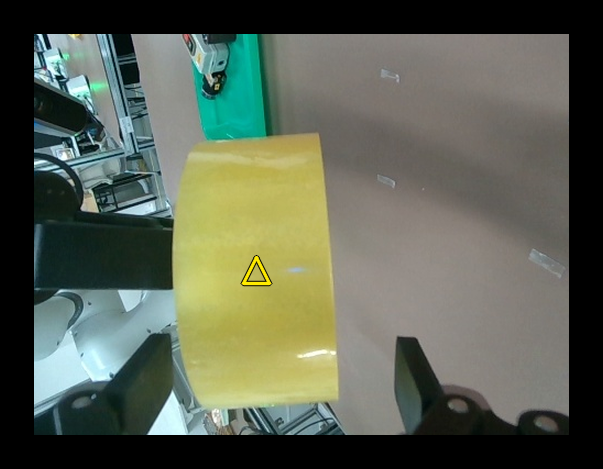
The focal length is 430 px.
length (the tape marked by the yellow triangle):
10.9cm
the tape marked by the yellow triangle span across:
5.7cm
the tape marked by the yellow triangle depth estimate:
15.2cm
